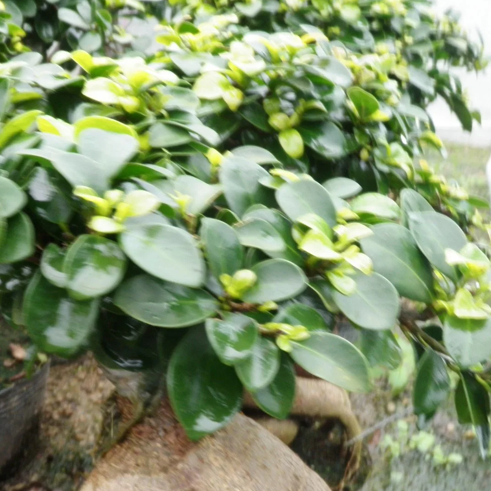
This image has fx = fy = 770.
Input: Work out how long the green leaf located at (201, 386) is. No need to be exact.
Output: 5 cm
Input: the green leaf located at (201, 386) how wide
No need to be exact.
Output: 4 cm
